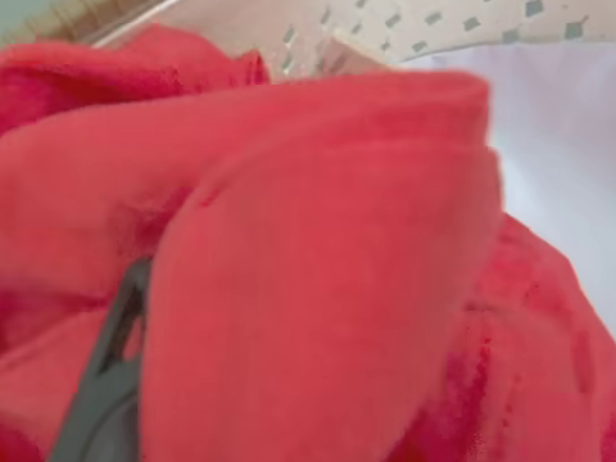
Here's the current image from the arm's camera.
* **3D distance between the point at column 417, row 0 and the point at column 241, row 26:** 5.9 cm
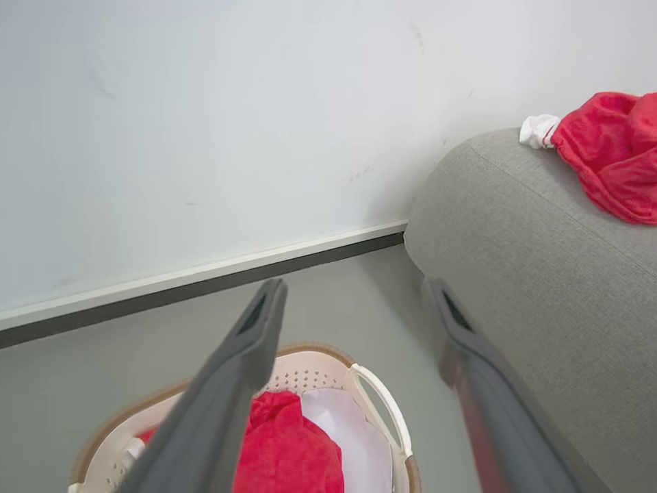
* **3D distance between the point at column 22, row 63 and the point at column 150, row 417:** 38.2 cm
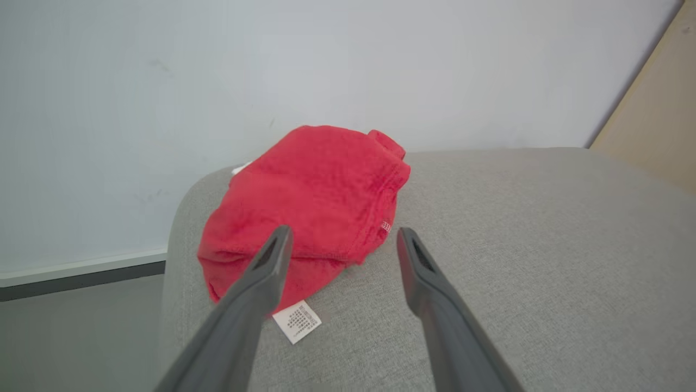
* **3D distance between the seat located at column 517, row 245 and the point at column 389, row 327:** 17.8 cm
